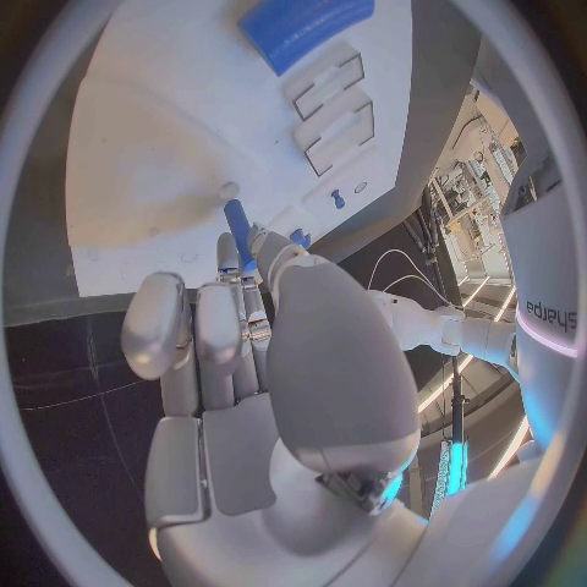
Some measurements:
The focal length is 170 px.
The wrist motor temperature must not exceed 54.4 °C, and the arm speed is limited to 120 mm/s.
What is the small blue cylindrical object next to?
The robot hand's fingertips

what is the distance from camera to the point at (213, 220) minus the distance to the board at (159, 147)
9.3 centimetres

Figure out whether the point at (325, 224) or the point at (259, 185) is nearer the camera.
The point at (259, 185)

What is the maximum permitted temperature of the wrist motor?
The maximum permitted wrist motor temperature is 54.4 °C.

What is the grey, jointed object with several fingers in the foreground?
A robotic hand

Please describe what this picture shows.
A grey robotic hand reaches towards a white work surface holding several blue parts and white brackets, with another robotic arm and a brightly lit room visible to the right.

